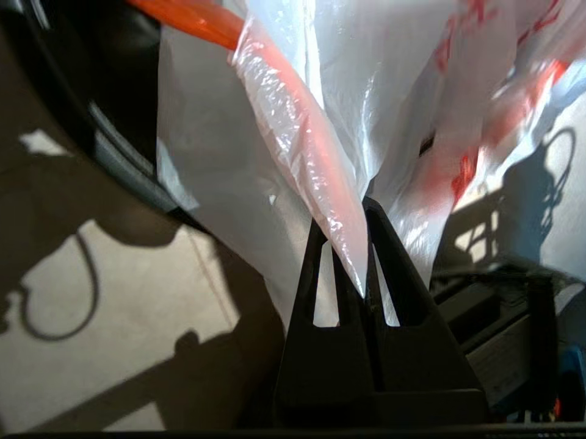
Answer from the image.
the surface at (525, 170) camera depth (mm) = 643
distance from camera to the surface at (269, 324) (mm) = 558
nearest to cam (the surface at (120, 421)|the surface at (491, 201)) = surface at (120, 421)
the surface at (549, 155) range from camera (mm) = 654
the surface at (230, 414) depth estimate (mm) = 551
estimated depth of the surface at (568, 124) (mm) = 661
